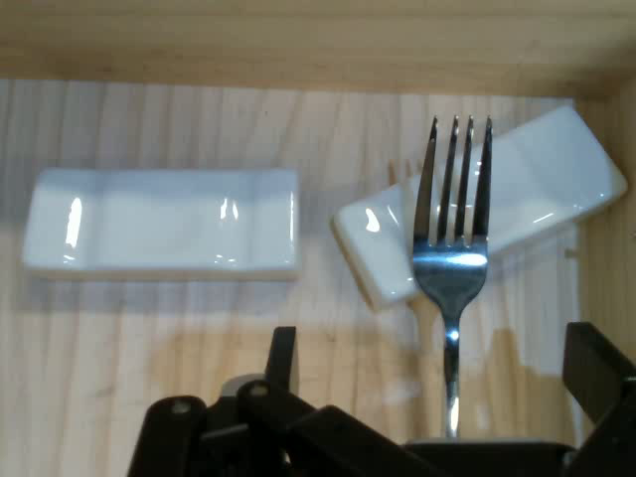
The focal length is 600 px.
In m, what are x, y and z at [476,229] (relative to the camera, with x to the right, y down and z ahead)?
(0.058, -0.003, 0.223)

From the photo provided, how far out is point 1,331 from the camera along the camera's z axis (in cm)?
24.9

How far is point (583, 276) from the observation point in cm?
24.9

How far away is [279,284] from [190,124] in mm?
80

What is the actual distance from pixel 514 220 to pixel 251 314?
0.110 metres

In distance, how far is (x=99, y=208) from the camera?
0.236 meters

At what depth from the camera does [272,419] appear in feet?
0.384

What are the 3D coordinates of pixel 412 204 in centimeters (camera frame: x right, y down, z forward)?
(3.7, -1.3, 23.5)

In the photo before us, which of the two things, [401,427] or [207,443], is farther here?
[401,427]

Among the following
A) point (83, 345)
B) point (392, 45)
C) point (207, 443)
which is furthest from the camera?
point (83, 345)

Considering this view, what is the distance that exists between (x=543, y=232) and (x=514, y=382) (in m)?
0.061

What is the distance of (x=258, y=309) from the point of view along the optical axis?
0.247 meters

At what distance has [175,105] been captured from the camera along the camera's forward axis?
0.863 ft

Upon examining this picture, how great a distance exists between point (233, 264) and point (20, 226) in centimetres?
9.7

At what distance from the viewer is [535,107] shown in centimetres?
25.9

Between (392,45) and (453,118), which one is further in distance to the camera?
(453,118)

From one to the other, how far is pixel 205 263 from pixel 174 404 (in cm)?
11.3

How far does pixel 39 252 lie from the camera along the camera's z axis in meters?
0.233

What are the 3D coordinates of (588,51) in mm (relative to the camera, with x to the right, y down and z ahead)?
(98, -68, 220)

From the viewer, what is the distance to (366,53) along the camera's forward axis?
226 mm

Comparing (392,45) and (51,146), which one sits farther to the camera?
(51,146)

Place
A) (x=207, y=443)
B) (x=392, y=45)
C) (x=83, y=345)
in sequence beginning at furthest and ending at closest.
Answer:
(x=83, y=345) → (x=392, y=45) → (x=207, y=443)
